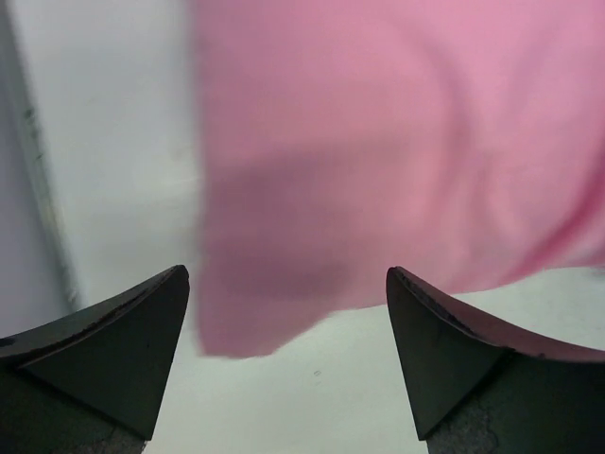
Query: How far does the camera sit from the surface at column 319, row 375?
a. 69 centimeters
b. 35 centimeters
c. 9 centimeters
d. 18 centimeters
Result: b
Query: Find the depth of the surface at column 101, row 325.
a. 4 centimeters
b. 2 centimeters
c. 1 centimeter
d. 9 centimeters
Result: d
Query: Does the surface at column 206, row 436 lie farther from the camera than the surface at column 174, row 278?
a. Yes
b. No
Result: a
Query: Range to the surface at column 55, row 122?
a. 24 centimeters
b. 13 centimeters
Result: a
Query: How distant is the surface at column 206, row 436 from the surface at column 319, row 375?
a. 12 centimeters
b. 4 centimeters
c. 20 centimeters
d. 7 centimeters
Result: a
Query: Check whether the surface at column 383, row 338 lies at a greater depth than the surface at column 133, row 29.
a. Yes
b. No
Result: a
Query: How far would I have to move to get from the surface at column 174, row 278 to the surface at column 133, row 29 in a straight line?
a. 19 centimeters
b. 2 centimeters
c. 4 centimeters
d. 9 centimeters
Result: a
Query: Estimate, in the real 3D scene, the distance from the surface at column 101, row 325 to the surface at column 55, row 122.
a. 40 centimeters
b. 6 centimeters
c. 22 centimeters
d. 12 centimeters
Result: c
